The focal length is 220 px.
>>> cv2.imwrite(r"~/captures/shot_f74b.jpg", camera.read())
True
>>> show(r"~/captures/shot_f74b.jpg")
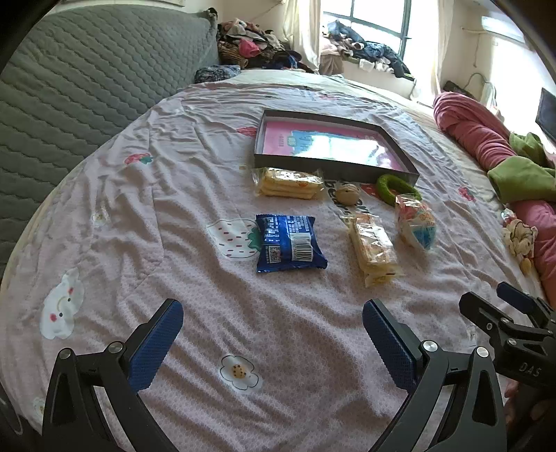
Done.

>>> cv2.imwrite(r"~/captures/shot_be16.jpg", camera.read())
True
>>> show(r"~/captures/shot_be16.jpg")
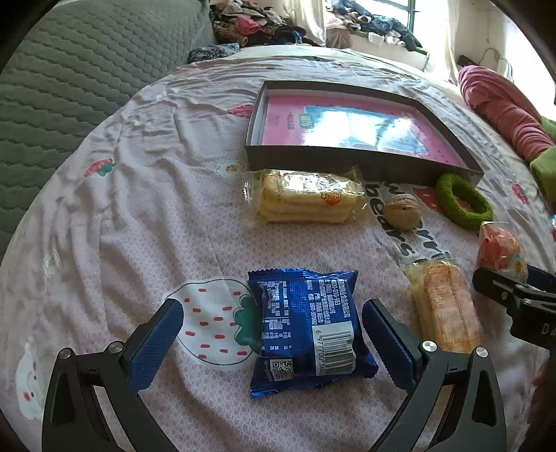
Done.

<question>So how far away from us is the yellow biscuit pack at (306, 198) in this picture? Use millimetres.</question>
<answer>155</answer>
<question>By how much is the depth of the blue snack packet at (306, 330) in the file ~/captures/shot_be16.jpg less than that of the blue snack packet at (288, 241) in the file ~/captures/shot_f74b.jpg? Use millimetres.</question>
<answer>113</answer>
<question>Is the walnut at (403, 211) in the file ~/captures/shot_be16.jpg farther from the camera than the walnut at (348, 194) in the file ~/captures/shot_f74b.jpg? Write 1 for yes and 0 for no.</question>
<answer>0</answer>
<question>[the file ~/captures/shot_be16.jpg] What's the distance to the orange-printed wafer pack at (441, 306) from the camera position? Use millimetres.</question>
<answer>94</answer>
